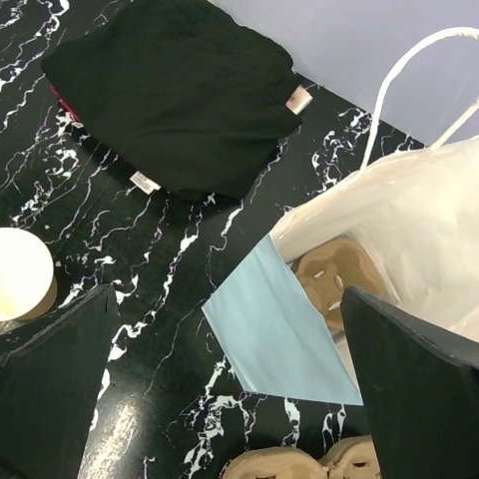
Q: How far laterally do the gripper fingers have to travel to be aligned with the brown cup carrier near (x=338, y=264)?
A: 143 mm to the right to line up with the brown cup carrier near (x=338, y=264).
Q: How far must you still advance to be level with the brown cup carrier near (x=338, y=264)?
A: 229 mm forward.
